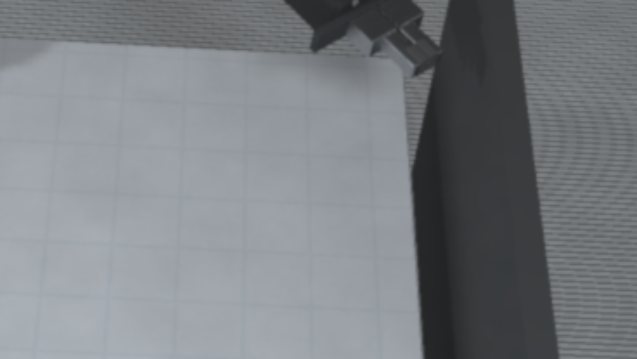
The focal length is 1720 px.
Point <390, 292> sits 1.31 m from the camera.
The camera is separated from point <350, 16> by 1.22 m.
The camera is separated from point <212, 205> by 1.35 m.
distance from point <212, 205> to point <390, 292> is roughly 0.16 m
From the lens, point <307, 70> is about 1.46 m away.
